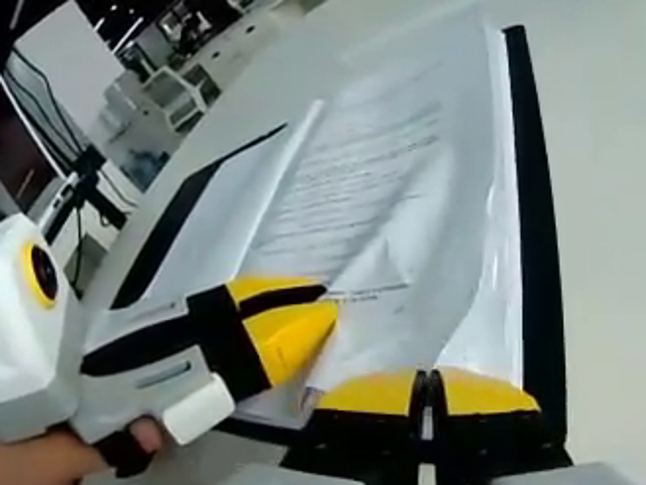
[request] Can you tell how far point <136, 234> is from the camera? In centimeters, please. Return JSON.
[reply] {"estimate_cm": 59.3}
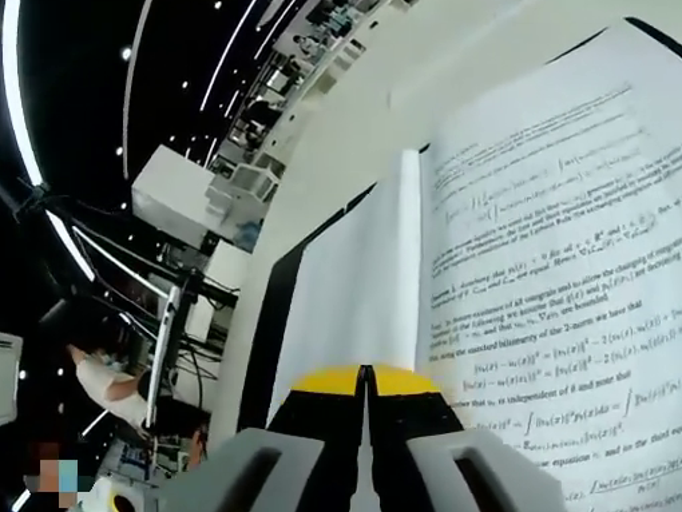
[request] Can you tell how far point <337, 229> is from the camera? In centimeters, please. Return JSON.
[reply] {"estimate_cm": 26.5}
